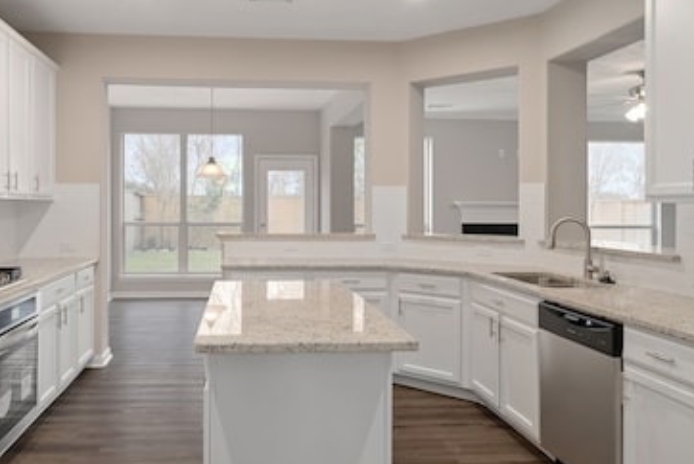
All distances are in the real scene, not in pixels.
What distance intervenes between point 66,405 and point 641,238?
791 cm

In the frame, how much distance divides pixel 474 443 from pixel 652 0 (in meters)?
2.43

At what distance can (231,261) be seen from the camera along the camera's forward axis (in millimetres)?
4562

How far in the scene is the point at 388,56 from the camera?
4908mm

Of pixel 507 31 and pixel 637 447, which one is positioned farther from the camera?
pixel 507 31

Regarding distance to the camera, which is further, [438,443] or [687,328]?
[438,443]

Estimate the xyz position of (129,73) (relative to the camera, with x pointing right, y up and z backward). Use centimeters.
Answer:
(-176, 127, -450)

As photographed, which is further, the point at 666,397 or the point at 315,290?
the point at 315,290

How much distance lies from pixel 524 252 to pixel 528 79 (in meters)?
1.25

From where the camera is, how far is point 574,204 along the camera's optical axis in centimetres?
426

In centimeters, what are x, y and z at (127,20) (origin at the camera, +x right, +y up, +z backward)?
(-163, 157, -413)

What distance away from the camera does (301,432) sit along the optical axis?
6.63 ft

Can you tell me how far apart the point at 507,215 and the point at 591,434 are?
20.3 ft

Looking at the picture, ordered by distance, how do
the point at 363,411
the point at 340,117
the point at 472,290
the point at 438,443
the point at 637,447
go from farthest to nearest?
the point at 340,117 > the point at 472,290 > the point at 438,443 > the point at 637,447 > the point at 363,411

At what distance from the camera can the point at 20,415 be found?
3.02m

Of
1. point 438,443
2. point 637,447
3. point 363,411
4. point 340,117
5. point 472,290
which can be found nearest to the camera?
point 363,411

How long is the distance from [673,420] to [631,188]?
7447 millimetres

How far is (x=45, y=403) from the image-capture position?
3.42 metres

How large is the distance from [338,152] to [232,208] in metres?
1.75

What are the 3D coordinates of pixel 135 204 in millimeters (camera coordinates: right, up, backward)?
(-3083, 406, -8199)

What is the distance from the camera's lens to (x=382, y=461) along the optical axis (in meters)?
2.05

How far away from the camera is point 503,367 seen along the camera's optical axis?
3.70 metres

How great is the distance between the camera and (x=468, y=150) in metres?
8.91
